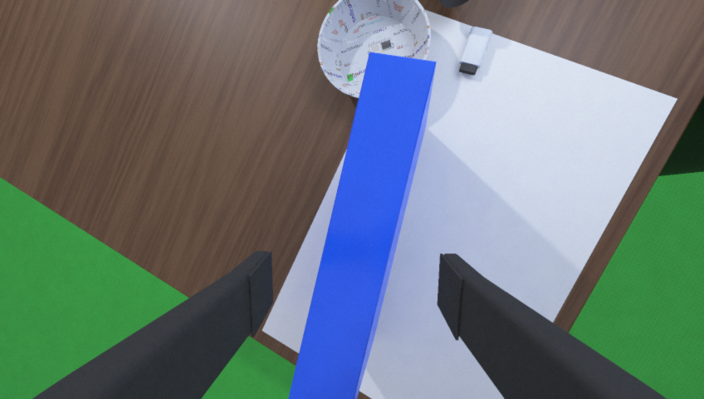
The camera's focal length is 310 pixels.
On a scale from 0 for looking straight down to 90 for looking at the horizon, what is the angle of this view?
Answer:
~11°
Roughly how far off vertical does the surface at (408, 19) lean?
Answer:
~29°
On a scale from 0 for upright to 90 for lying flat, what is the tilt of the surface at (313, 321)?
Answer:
~90°
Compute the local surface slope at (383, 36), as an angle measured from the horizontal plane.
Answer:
~0°
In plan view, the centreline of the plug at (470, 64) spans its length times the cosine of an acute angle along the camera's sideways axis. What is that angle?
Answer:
~71°
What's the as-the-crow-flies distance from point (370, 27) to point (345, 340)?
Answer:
~290 mm
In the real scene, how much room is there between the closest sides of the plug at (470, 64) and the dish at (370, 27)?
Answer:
~35 mm
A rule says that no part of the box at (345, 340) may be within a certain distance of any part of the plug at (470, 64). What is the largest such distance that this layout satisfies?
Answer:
~60 mm
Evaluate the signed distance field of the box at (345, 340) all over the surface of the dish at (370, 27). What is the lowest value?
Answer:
~15 mm
